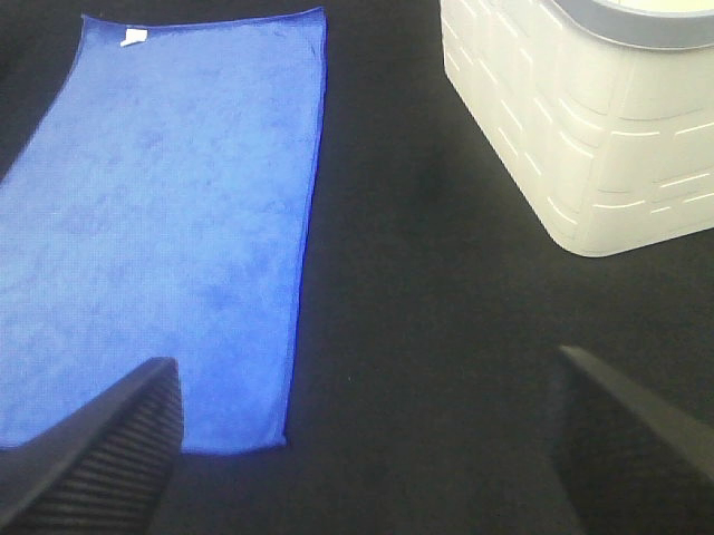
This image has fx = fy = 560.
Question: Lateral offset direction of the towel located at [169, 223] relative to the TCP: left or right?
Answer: left

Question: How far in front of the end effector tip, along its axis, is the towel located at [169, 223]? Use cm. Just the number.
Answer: 38.6

